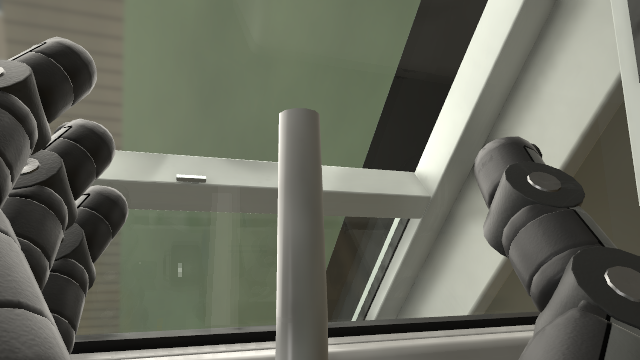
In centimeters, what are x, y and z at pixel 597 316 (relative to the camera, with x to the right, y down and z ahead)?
(4.8, 2.4, 8.0)

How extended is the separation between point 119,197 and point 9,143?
0.060 m

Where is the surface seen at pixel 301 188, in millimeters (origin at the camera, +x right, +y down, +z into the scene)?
(-6, 3, 151)

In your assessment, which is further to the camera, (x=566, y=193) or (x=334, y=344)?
(x=334, y=344)

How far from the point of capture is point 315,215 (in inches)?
5.95

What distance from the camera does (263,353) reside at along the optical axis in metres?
0.191

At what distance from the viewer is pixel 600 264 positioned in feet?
0.299

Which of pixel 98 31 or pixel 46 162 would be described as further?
pixel 98 31

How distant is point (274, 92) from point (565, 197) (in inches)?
93.31

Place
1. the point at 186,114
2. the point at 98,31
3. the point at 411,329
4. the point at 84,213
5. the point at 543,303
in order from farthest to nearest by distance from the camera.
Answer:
1. the point at 186,114
2. the point at 98,31
3. the point at 411,329
4. the point at 84,213
5. the point at 543,303

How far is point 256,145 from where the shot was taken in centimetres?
257.7

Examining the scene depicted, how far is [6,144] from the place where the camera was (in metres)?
0.081

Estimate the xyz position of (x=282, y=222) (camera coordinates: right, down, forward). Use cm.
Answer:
(-1.2, 1.4, 15.1)

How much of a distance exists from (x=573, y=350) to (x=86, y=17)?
2.306 meters

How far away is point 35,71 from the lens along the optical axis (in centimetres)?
9.9

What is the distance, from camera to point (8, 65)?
0.316 ft

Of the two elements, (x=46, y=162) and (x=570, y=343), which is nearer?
(x=570, y=343)

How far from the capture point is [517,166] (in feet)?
0.394

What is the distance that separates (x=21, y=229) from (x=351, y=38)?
2382 mm

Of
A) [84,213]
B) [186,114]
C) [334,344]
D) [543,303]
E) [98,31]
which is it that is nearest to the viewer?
[543,303]

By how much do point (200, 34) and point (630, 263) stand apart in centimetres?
226.0

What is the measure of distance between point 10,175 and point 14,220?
0.016 metres

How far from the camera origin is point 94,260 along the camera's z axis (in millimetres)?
129
